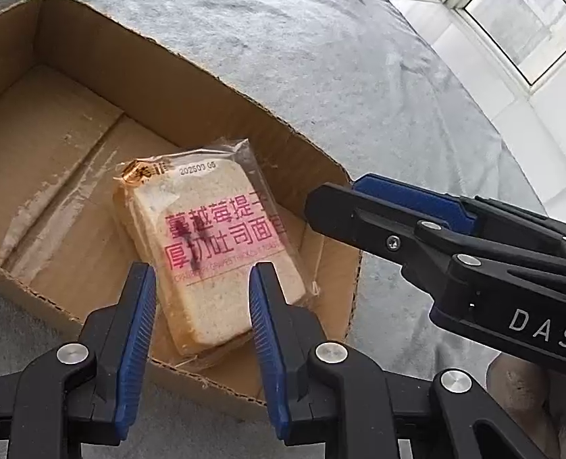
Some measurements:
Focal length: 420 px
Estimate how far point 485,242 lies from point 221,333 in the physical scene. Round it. 13 centimeters
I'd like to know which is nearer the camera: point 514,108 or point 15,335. point 15,335
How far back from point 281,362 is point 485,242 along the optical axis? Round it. 3 centimeters
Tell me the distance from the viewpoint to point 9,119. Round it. 21 centimeters
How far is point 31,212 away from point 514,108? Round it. 137 centimeters
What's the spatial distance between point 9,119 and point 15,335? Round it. 14 centimeters
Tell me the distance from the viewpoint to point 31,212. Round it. 20 centimeters
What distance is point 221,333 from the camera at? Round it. 20 centimeters
